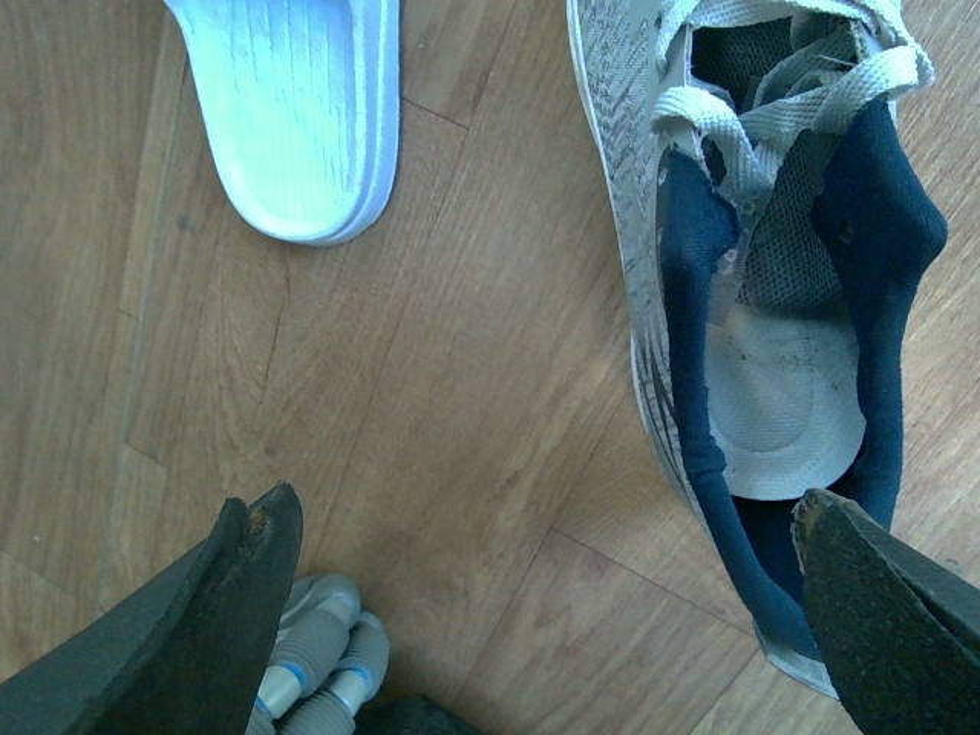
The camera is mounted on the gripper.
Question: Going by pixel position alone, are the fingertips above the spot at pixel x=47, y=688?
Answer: yes

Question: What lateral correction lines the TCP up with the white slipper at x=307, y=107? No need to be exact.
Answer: left 8 cm

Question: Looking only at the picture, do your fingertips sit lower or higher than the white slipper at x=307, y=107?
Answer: lower

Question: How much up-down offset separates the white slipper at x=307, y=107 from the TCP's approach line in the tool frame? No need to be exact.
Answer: up 4 cm

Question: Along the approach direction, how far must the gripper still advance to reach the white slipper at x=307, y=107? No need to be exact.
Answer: 19 cm

